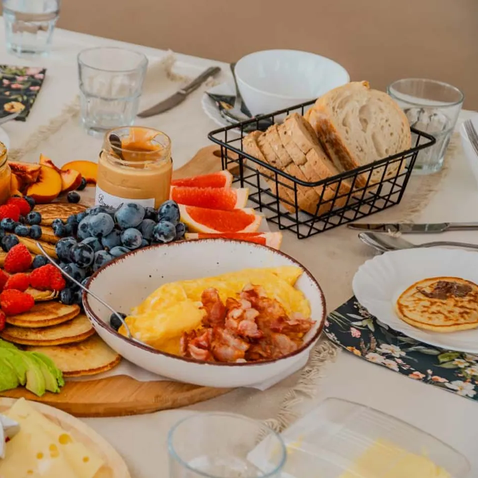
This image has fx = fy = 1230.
Pick the farther one: the clear water glass at 223,447 or the black wire basket.
Answer:
black wire basket
Give me the longest visible dimension of the white ceramic bowl at 186,266. [meters] Just the number.
Answer:
0.23
Length of the clear water glass at 223,447? [meters] Just the number.
Answer:
0.09
Depth of the white ceramic bowl at 186,266 from the viewer? [meters] Just the number.
Answer:
1.24
will need to grip the black wire basket, how wide is it
[meters] Just the number.
Answer:
0.21
Length of the straight line joining the clear water glass at 223,447 and the white ceramic bowl at 186,266? [meters] Just the number.
Answer:
0.31
